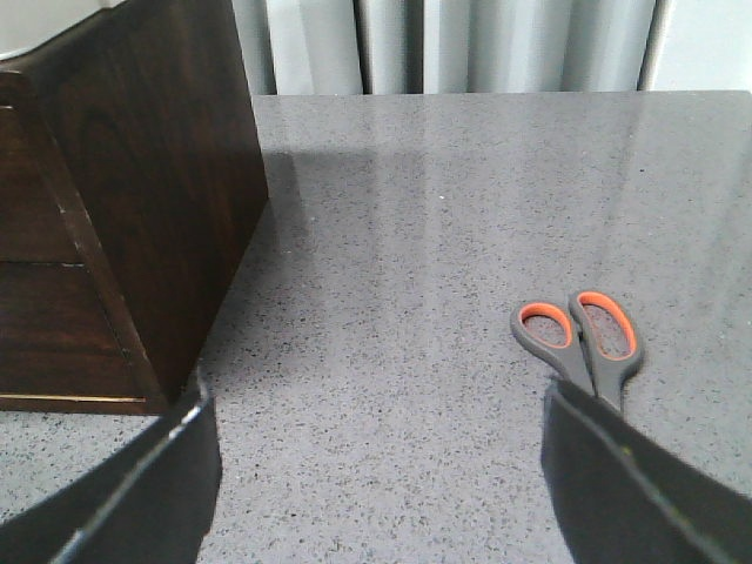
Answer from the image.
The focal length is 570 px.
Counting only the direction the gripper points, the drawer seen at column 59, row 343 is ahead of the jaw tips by 7.0 in.
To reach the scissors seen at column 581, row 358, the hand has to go right.
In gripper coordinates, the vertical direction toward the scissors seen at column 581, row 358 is down.
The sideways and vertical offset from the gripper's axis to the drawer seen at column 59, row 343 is 6.6 in to the left and 2.9 in down.
